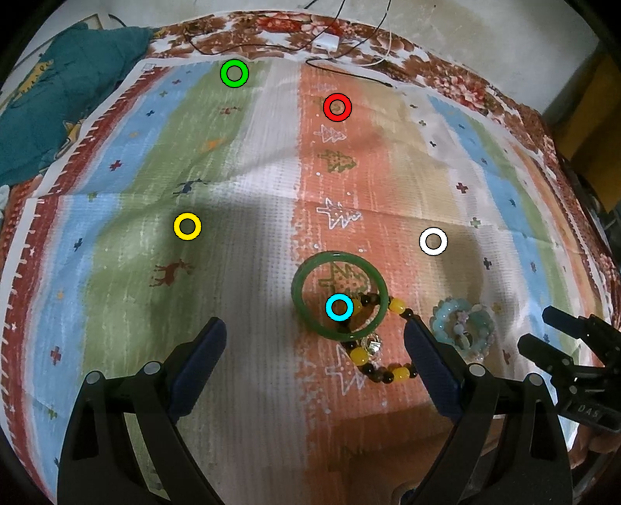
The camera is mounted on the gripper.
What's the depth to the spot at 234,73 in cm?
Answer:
32.8
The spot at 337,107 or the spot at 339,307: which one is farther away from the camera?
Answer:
spot at 337,107
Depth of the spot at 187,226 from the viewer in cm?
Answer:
18.3
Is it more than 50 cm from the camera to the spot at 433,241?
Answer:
nope
